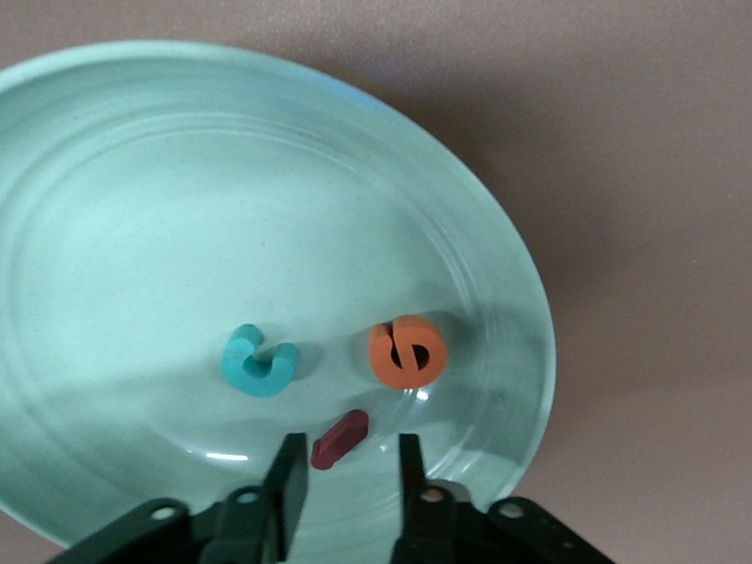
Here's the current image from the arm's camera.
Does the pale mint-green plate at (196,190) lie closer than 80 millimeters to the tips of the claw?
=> No
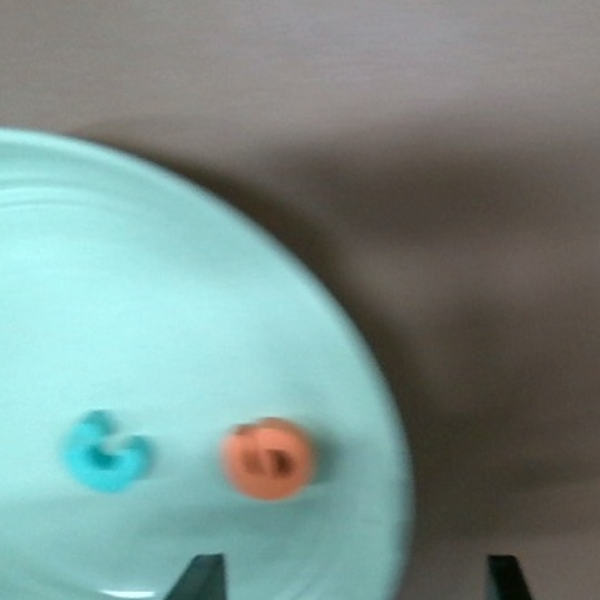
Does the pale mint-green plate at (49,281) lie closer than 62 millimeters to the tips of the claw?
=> No
